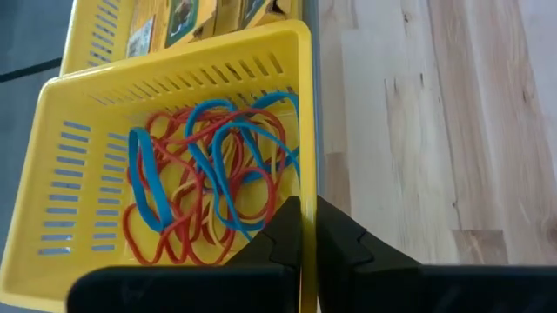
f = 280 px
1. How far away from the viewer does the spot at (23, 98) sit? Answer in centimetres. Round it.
206 cm
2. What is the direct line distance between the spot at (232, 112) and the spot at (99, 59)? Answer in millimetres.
124 mm
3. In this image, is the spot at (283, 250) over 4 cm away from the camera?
yes
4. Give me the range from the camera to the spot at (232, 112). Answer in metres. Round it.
0.15 m
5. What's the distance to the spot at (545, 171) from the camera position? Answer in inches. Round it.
10 in
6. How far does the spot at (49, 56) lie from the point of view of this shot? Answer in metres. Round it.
2.06 m
